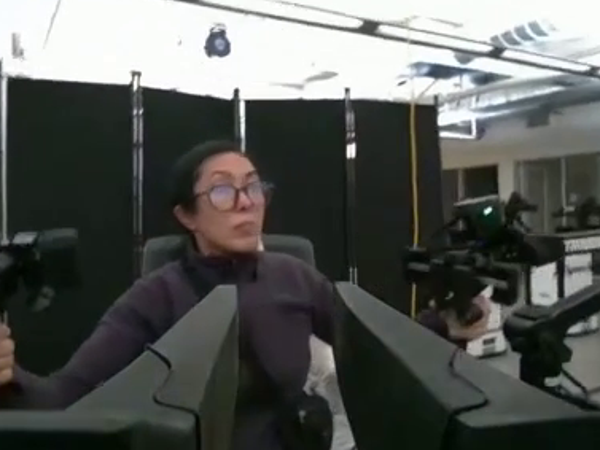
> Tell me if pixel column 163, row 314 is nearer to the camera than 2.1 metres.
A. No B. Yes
B. Yes
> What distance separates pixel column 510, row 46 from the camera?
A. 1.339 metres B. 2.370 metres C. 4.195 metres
C. 4.195 metres
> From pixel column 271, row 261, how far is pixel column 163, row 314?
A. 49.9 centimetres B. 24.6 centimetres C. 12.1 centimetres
B. 24.6 centimetres
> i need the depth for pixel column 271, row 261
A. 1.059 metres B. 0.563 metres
A. 1.059 metres
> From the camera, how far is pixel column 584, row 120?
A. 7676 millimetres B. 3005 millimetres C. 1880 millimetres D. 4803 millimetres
D. 4803 millimetres
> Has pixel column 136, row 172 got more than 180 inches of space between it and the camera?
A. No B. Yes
A. No
